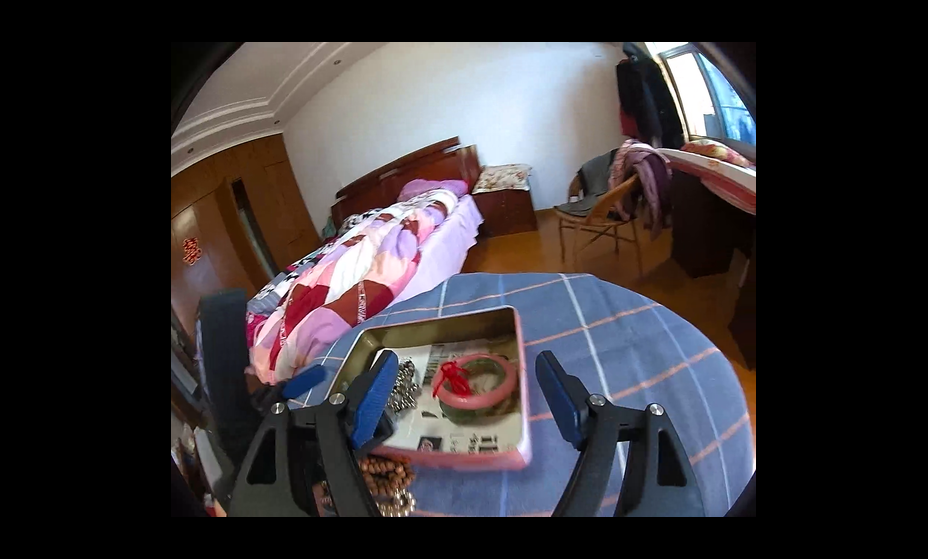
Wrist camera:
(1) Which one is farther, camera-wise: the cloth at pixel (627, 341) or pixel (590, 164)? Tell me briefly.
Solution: Pixel (590, 164), by depth.
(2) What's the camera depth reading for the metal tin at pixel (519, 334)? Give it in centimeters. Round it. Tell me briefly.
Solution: Depth: 19 cm.
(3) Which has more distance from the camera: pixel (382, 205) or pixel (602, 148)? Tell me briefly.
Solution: It would be pixel (382, 205).
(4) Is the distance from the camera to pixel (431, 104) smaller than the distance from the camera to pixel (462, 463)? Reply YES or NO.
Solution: NO
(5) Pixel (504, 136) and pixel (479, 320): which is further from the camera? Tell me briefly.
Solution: It's pixel (504, 136).
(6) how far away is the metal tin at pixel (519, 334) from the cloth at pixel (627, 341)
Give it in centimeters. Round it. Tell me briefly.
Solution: About 12 cm.
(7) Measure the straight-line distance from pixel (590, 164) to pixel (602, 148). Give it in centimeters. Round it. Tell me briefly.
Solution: Estimated: 108 cm.
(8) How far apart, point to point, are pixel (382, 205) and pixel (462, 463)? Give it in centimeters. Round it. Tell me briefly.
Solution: Just about 257 cm.
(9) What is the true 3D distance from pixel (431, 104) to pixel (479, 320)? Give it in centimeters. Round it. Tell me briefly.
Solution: They're about 251 cm apart.
